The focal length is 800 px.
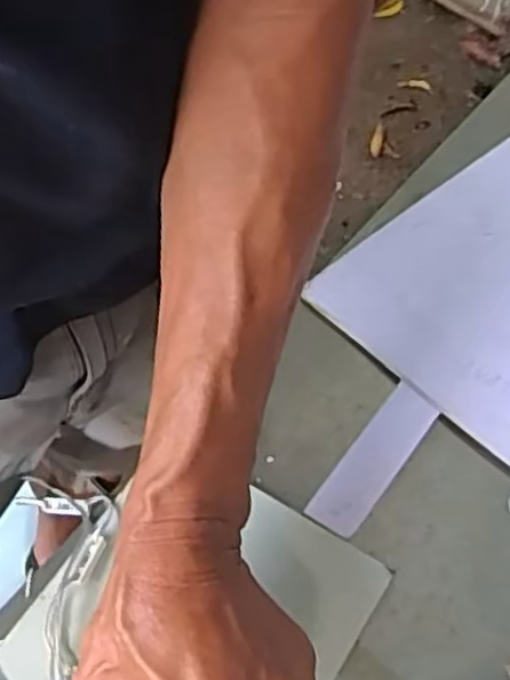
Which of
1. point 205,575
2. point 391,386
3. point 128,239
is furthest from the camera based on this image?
point 391,386

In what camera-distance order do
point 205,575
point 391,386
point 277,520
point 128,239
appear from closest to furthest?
1. point 205,575
2. point 128,239
3. point 277,520
4. point 391,386

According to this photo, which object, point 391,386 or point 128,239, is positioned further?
point 391,386

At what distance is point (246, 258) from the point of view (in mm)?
316

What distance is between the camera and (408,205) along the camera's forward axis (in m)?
0.546

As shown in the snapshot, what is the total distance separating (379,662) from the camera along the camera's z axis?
370 mm

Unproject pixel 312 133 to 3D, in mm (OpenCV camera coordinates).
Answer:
(22, -80, 323)

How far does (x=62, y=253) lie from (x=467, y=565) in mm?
251

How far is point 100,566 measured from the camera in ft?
1.249

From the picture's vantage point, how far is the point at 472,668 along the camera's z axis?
1.229 feet

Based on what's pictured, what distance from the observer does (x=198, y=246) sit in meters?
0.323

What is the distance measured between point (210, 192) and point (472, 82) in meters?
1.748

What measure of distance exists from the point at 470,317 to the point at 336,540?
6.51 inches

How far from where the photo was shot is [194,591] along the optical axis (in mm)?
294

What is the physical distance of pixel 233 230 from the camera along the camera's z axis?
0.317 meters

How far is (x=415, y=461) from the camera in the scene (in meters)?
0.435

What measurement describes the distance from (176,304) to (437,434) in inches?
7.52

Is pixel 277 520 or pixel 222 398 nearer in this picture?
pixel 222 398

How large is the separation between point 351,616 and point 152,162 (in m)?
0.228

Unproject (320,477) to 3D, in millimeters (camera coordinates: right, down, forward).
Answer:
(35, 74, 427)

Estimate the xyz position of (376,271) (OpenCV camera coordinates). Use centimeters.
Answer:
(7.5, -4.2, 50.8)

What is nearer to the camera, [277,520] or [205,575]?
[205,575]
